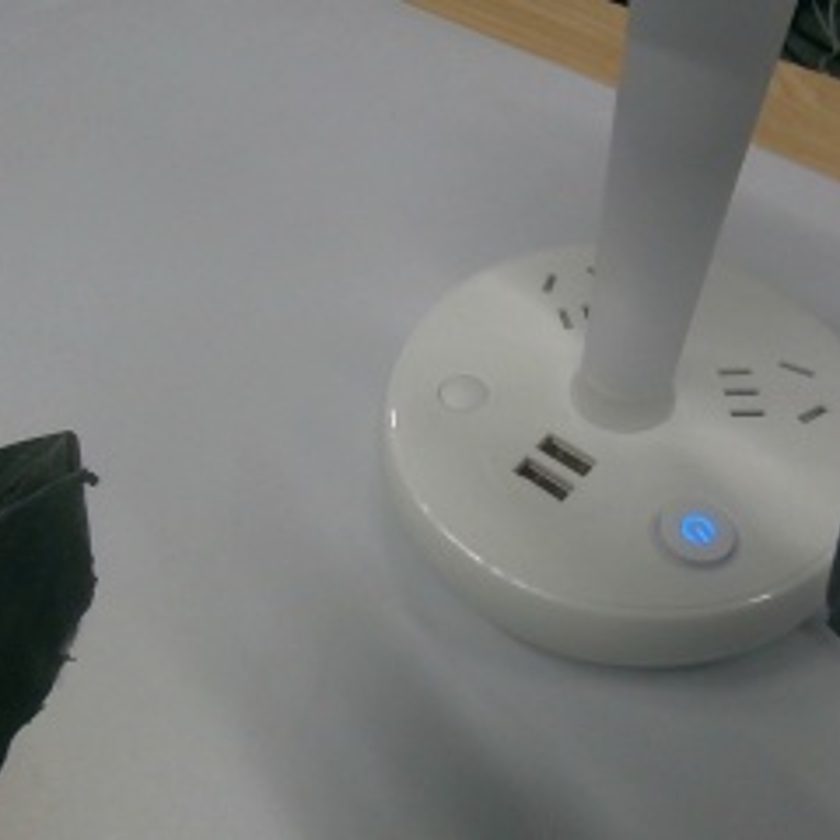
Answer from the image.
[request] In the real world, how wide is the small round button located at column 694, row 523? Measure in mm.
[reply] 16 mm
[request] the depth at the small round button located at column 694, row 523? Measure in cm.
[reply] 16.0 cm
